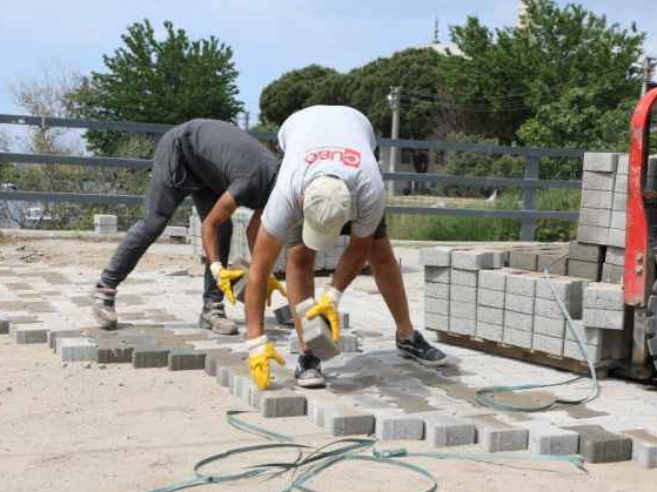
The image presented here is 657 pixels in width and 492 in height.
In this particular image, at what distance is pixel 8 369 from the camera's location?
4630 mm

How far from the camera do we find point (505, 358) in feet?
17.0

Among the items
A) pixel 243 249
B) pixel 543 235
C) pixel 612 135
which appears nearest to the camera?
pixel 243 249

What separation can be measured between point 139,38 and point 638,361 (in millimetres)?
28072

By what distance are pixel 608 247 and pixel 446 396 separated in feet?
4.24

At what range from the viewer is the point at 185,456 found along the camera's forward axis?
333 cm

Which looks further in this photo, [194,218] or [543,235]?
[543,235]

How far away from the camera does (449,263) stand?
536 cm

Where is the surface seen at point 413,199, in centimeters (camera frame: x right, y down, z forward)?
(201, -112, 2042)

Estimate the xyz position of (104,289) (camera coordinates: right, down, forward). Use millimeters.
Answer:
(-1443, 279, 5467)

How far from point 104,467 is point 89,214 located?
934 cm

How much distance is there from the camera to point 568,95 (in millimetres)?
25578

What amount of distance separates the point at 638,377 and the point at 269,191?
2372 millimetres

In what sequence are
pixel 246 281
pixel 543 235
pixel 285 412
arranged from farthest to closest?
pixel 543 235 → pixel 246 281 → pixel 285 412

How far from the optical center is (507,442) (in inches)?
139

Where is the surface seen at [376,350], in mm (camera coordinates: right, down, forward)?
(295, 642, 5263)

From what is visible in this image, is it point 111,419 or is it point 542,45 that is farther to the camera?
point 542,45

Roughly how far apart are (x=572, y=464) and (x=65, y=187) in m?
9.62

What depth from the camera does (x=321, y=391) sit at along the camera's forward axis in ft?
13.9

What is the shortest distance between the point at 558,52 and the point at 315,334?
92.4 feet

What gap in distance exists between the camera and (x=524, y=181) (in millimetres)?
13156

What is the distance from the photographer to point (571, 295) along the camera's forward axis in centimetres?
469

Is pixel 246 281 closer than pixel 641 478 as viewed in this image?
No
